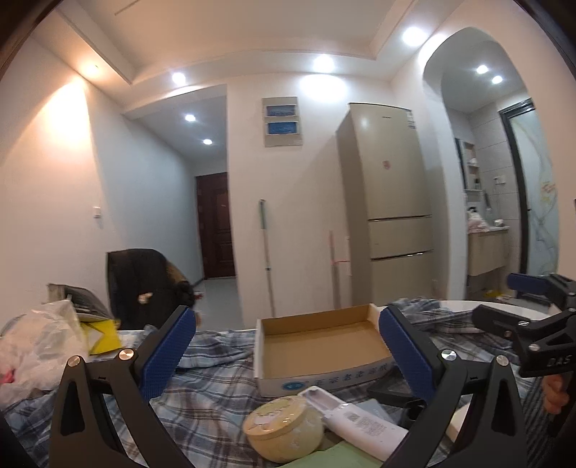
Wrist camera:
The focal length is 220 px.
So how far away from us is the point at <180, 274> in this picture? Round it. Write numbers in words.
Answer:
Five feet
camera to the point at <180, 255> distance pls
Round it. Write numbers in words.
Answer:
Eleven feet
If I'm looking through this camera, how far away is the point at <434, 166>? Round it. Write numbers in words.
Answer:
Five feet
Please compare the point at <364, 322> and the point at <160, 247> and say which is nearer to the camera.
Answer:
The point at <364, 322>
How far off is the point at <259, 193> from whoever took this picture? Round it. Write numbers in words.
Answer:
Six feet
